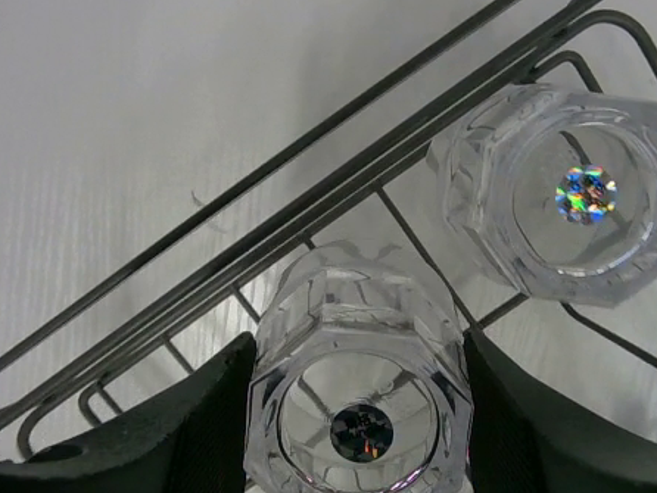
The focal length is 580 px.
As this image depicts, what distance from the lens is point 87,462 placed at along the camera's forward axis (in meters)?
0.070

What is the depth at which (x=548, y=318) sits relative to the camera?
8.31 inches

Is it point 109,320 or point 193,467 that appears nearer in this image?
point 193,467

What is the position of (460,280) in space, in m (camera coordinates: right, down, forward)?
(0.048, 0.012, 0.206)

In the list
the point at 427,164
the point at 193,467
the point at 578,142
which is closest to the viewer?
the point at 193,467

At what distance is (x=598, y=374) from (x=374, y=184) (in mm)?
114

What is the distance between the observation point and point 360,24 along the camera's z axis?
0.679ft

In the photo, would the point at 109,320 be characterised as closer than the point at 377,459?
No

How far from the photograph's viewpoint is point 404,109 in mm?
209

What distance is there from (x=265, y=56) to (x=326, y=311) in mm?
119

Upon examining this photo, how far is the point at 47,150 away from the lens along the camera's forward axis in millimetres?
217

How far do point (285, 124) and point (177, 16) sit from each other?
0.052 metres

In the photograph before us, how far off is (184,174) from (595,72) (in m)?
0.155

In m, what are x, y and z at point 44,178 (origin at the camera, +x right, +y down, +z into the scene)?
(-0.104, -0.025, 0.218)

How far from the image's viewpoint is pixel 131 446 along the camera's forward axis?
7.9 cm

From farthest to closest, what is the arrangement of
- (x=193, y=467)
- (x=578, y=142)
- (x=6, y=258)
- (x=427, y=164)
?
(x=6, y=258) > (x=427, y=164) > (x=578, y=142) > (x=193, y=467)

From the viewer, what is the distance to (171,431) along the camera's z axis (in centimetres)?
8.5

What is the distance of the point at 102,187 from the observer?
0.218 metres

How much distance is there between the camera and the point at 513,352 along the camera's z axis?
0.213 metres

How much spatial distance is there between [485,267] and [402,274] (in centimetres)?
2.1

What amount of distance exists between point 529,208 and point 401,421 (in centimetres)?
5.4

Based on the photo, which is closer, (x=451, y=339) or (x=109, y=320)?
(x=451, y=339)

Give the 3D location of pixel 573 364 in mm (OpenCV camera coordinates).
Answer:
(94, 45, 214)
